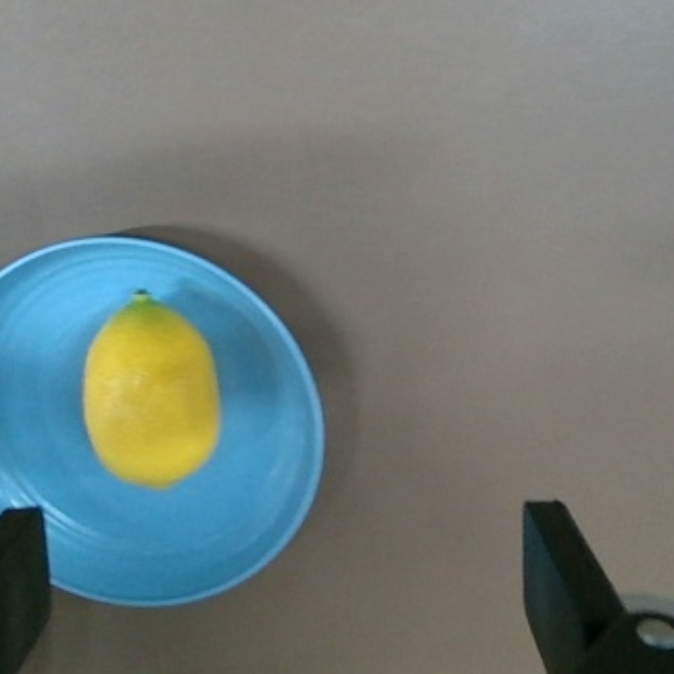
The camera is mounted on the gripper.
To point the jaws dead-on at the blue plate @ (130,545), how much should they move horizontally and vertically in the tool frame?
9.9 cm to the left; 14.2 cm down
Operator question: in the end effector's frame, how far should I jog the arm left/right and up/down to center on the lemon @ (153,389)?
7.0 cm to the left; 3.6 cm down
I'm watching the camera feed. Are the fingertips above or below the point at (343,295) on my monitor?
below
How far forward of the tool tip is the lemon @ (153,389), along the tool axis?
approx. 18.8 cm
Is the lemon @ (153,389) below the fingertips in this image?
no
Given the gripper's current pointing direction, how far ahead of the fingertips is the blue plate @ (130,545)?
approx. 24.8 cm
